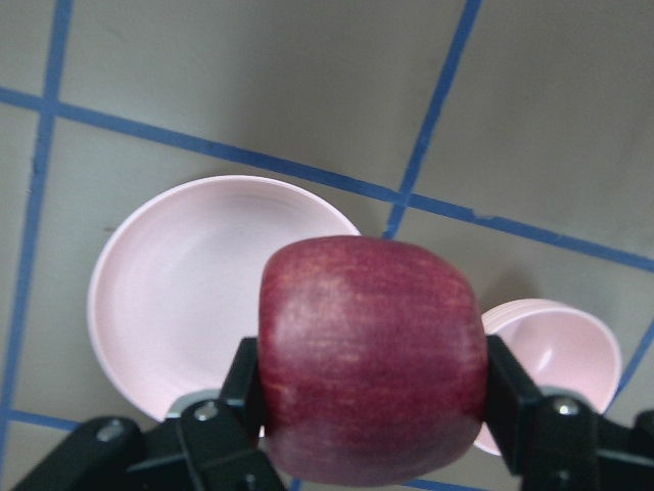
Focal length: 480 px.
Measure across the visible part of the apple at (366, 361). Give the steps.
Actual span ~ 6.4 cm
Edge pixels: (259, 361), (486, 361)
Span in the image = 486 - 259 = 227 px
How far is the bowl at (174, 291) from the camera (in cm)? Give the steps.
Actual span ~ 18.2 cm
Edge pixels: (107, 376), (282, 182)
Span in the image = sqrt((282 - 107)**2 + (376 - 182)**2) = 261 px
Depth = focal length * actual span / span in the image = 480 * 18.2 / 261 = 33.5 cm
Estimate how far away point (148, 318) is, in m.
0.345
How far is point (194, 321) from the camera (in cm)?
35.3
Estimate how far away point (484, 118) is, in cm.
32.9
